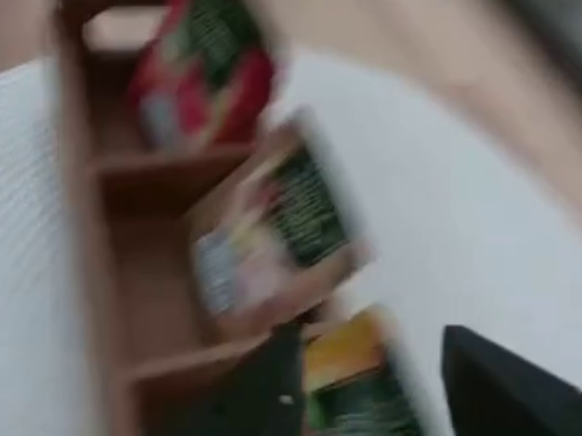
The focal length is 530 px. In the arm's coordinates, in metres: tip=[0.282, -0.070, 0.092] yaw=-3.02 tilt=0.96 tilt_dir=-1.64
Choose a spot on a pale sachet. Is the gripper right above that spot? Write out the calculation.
Pale sachet: at (272, 238)
Going straight down, the gripper lands at: (311, 417)
Error right in the picture ~ -0.013 m
Error up in the picture ~ 0.064 m
Picture right, in the arm's axes = (cos(yaw), sin(yaw)) = (cos(-3.02), sin(-3.02)) = (-0.993, -0.121)
Picture up, in the arm's axes = (-sin(yaw), cos(yaw)) = (0.121, -0.993)
Move = error right * picture right + error up * picture up = -0.013 * (-0.993, -0.121) + 0.064 * (0.121, -0.993) = (0.021, -0.062) m
New position = tip + move = (0.282, -0.070) + (0.021, -0.062) = (0.303, -0.132) m
Length of the move = sqrt(0.021**2 + (-0.062)**2) = 0.065 m
Lined up (within 0.02 m)? 0.065 >= 0.02, so no
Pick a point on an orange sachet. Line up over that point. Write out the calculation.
Orange sachet: at (361, 423)
Going straight down, the gripper lands at: (311, 417)
Error right in the picture ~ 0.014 m
Error up in the picture ~ -0.003 m
Picture right, in the arm's axes = (cos(yaw), sin(yaw)) = (cos(-3.02), sin(-3.02)) = (-0.993, -0.121)
Picture up, in the arm's axes = (-sin(yaw), cos(yaw)) = (0.121, -0.993)
Move = error right * picture right + error up * picture up = 0.014 * (-0.993, -0.121) + (-0.003) * (0.121, -0.993) = (-0.014, 0.001) m
New position = tip + move = (0.282, -0.070) + (-0.014, 0.001) = (0.268, -0.069) m
Length of the move = sqrt((-0.014)**2 + 0.001**2) = 0.014 m
Lined up before the move (within 0.02 m)? 0.014 < 0.02, so yes
